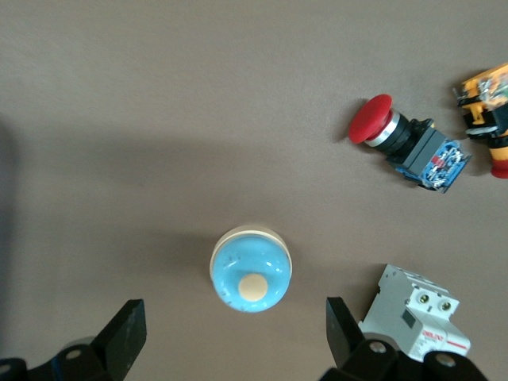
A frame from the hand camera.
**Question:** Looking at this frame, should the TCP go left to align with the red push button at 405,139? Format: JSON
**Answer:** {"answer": false}

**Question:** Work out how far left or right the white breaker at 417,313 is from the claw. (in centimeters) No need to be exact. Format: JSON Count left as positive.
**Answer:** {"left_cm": -12}

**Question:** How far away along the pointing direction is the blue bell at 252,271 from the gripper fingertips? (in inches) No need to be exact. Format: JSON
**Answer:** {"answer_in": 2}

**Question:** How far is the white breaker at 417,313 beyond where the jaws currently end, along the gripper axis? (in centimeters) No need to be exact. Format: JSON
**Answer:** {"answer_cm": 4}

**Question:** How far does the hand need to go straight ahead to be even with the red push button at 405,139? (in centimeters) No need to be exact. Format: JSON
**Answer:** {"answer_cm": 5}

